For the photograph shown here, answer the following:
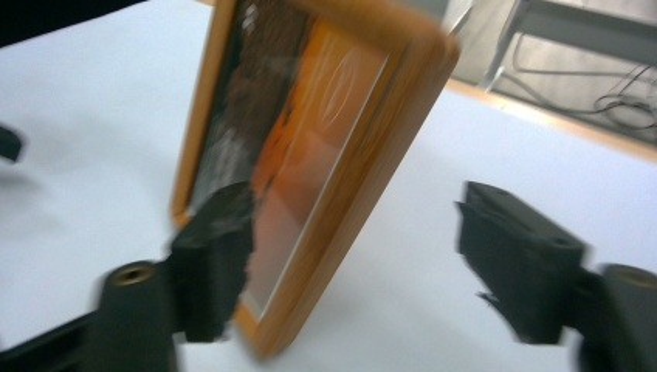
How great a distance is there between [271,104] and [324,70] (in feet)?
0.115

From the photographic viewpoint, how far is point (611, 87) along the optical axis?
1.614 m

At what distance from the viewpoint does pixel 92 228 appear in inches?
9.12

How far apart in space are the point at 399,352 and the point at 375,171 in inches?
4.68

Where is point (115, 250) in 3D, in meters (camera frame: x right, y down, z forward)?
(-0.141, 0.043, 0.222)

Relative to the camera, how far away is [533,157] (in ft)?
0.994

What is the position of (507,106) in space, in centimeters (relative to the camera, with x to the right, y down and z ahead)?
(19.7, -8.7, 36.7)

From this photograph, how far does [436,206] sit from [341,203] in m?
0.148

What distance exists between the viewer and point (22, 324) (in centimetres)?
18.8

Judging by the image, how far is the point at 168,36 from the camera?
413mm

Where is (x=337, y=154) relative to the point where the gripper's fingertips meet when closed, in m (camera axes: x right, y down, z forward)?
(-0.005, -0.019, 0.021)

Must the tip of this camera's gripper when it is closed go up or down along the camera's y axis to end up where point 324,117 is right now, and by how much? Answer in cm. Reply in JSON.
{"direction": "up", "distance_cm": 3.5}

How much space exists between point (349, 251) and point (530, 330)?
159 mm

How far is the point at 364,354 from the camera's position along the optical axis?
18.6 cm

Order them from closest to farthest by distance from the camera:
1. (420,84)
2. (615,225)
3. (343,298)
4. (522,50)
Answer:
(420,84) → (343,298) → (615,225) → (522,50)

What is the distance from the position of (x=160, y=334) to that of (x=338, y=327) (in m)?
0.159

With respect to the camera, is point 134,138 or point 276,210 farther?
point 134,138

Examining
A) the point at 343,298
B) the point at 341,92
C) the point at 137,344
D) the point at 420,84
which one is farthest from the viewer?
the point at 343,298

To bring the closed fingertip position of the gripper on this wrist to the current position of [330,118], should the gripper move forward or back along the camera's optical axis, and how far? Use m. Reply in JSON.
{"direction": "forward", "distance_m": 0.024}

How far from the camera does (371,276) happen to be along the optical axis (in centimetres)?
21.8

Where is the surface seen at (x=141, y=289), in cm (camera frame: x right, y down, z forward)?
(-3.4, 1.9, 6.1)

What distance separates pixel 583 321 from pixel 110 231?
259 millimetres

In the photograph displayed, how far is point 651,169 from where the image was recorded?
0.300 meters

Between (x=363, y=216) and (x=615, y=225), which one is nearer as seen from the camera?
(x=363, y=216)

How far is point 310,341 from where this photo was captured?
0.189m

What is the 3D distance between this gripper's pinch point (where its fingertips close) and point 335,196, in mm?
22
